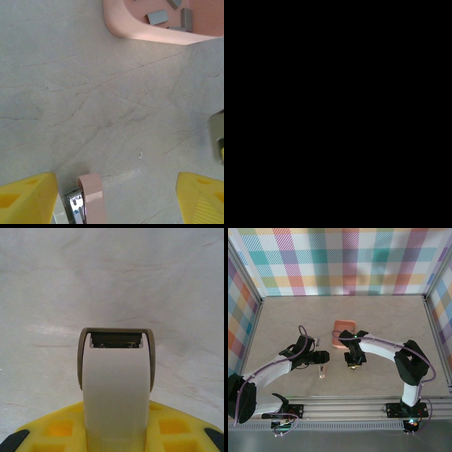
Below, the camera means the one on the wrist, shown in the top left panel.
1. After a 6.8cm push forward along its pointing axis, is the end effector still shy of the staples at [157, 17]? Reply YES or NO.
YES.
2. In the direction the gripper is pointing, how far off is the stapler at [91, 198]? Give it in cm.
I'd say 2.8cm.
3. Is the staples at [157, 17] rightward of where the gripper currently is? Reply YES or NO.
YES.
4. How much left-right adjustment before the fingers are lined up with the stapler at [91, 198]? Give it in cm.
Estimate: 1.9cm to the left.
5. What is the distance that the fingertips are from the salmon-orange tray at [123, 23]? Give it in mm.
I'd put it at 122mm.
